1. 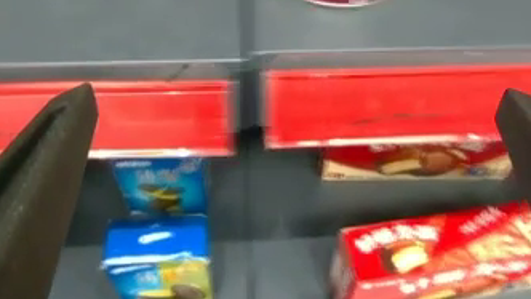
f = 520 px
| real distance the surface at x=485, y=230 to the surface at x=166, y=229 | 306 mm |
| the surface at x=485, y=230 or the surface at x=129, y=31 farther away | The surface at x=485, y=230 |
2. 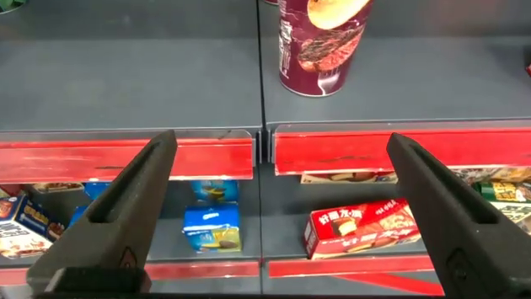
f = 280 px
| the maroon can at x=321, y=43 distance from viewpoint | 214 mm |
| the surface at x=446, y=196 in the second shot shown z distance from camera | 86 mm |
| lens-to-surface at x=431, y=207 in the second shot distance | 91 mm |
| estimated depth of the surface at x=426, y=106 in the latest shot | 247 mm |
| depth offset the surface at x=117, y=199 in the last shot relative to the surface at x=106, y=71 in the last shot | -194 mm |
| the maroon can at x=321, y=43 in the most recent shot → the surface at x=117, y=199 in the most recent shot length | 186 mm |
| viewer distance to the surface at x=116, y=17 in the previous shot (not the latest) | 260 mm |
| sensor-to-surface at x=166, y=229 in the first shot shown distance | 494 mm |
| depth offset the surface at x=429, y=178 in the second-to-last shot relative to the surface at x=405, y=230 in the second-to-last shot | 131 mm |
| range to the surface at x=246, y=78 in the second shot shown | 270 mm |
